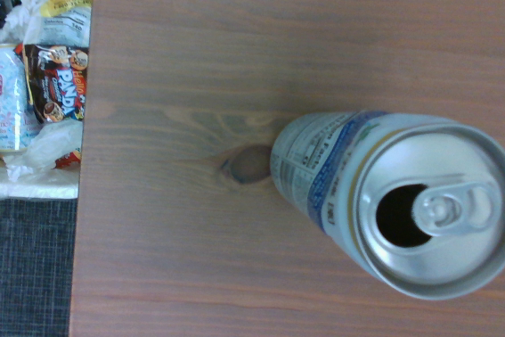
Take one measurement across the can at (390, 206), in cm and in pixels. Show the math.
Actual size ≈ 5.8 cm
Opposite edges: (390, 114), (390, 284)
Apparent size = 284 - 114 = 170 px
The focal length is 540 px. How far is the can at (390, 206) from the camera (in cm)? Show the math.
Distance = focal length × actual size / apparent size = 540 × 5.8 / 170 = 18.4 cm
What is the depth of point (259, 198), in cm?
30.4
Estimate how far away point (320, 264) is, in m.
0.310
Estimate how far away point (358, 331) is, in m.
0.315
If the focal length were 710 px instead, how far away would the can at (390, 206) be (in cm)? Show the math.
Distance = focal length × actual size / apparent size = 710 × 5.8 / 170 = 24.2 cm
